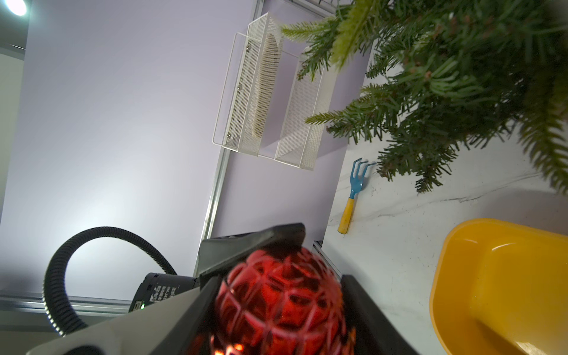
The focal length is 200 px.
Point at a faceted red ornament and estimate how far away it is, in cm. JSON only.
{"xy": [279, 302], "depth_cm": 6.9}
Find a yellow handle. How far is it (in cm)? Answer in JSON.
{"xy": [346, 218], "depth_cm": 57.3}
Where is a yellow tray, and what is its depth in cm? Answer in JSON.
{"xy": [500, 293], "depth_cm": 25.3}
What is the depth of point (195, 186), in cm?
63.2
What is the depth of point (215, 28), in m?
0.597
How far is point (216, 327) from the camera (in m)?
0.067
